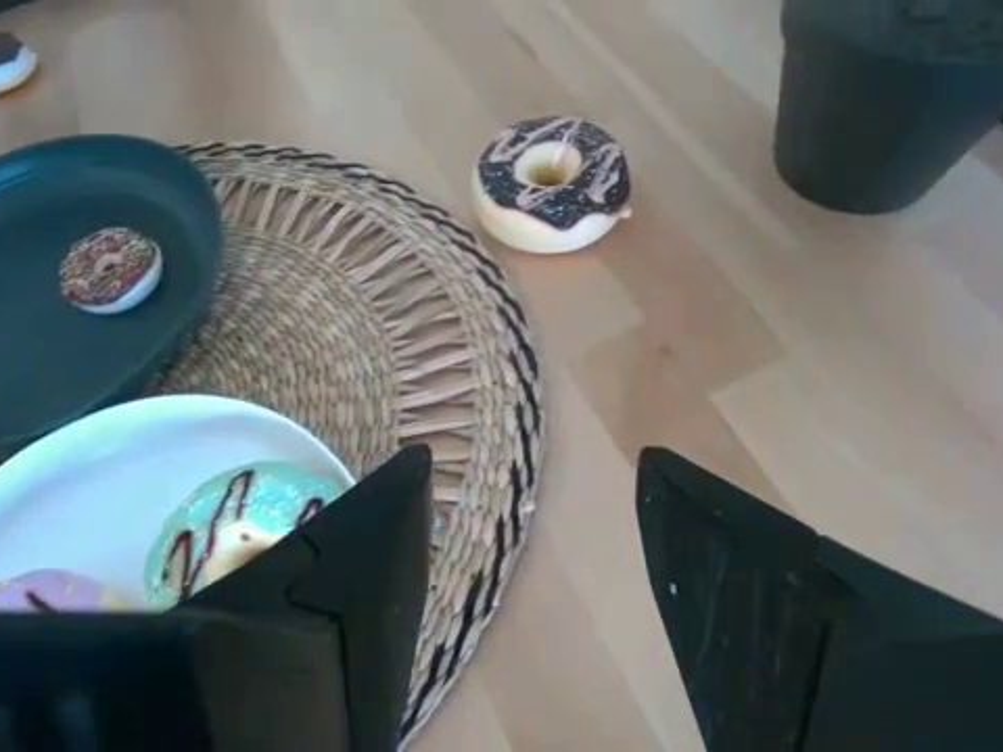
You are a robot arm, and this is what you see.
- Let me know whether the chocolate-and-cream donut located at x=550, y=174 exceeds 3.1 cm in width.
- Yes
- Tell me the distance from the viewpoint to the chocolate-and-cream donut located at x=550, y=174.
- 35 cm
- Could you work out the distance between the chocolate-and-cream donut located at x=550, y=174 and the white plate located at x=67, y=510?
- 27 cm
